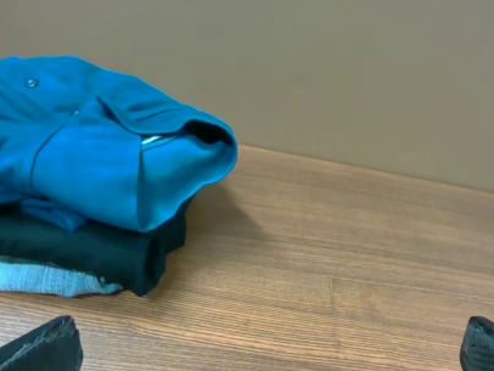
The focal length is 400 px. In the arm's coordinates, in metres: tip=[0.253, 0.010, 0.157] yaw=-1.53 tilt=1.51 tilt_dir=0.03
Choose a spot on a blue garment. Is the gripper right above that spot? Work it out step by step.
Blue garment: at (48, 134)
Spot straight below the gripper: below the picture
Error right in the picture: about -0.169 m
Error up in the picture: about 0.230 m
Picture right, in the arm's axes = (cos(yaw), sin(yaw)) = (cos(-1.53), sin(-1.53)) = (0.041, -0.999)
Picture up, in the arm's axes = (-sin(yaw), cos(yaw)) = (0.999, 0.041)
Move = error right * picture right + error up * picture up = -0.169 * (0.041, -0.999) + 0.230 * (0.999, 0.041) = (0.223, 0.178) m
Target = tip + move = (0.253, 0.010) + (0.223, 0.178) = (0.476, 0.188) m
Length of the move = sqrt(0.223^2 + 0.178^2) = 0.285 m
Lined up (within 0.02 m)? 0.285 >= 0.02, so no
